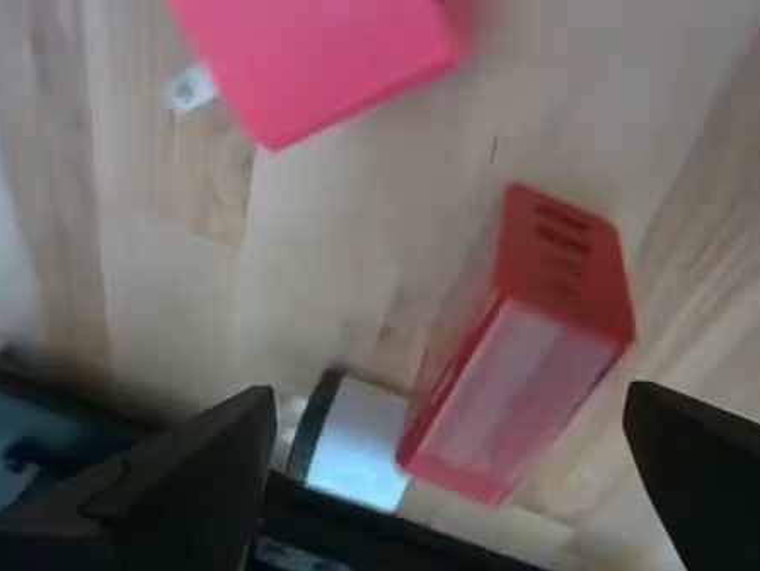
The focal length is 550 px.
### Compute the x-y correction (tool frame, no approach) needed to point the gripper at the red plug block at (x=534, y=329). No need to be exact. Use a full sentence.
Lining up the fingers on the red plug block at (x=534, y=329) means moving them 1 cm right and 2 cm up.

